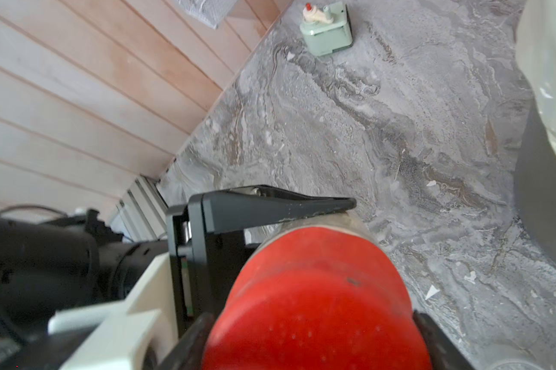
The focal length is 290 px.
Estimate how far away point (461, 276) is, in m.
0.35
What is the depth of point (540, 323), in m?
0.31
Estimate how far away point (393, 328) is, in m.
0.07
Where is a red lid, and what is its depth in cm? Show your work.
Pixel: (314, 326)
Endpoints: (216, 321), (413, 321)
Size in the image = 413 - 216 = 197 px
Actual size: about 5.2 cm
Depth = focal length * actual size / size in the image = 290 * 5.2 / 197 = 7.7 cm
